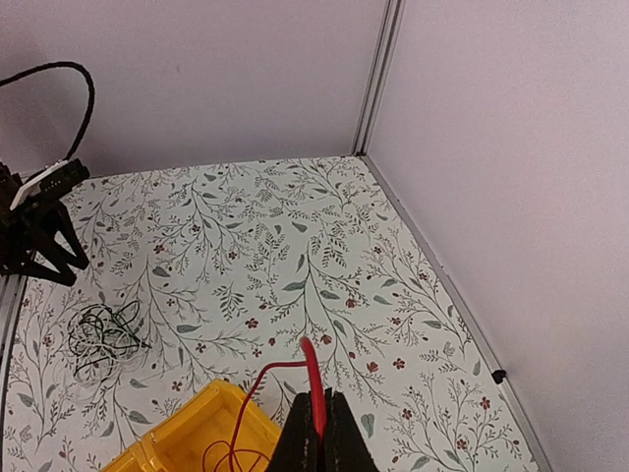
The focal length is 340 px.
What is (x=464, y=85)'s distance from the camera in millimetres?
475

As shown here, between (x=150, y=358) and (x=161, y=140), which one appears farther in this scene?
(x=161, y=140)

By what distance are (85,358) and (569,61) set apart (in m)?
0.732

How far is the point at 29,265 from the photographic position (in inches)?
10.58

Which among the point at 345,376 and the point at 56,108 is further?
the point at 56,108

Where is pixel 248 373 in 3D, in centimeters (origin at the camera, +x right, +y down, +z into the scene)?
(-8.6, 17.7, 39.7)

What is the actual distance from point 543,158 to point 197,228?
0.547 m

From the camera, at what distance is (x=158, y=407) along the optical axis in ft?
1.118

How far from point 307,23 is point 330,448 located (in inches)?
27.94

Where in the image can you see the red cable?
(313, 378)

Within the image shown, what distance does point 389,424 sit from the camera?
14.54 inches

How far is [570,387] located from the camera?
32.7 cm

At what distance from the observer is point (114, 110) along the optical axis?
59.3cm

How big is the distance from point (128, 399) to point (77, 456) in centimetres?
10.6

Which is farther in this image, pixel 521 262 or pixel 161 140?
pixel 161 140

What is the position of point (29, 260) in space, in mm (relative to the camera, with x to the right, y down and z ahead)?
(-311, 28, 272)

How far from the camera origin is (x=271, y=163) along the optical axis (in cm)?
72.7

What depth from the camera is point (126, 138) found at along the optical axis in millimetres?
648
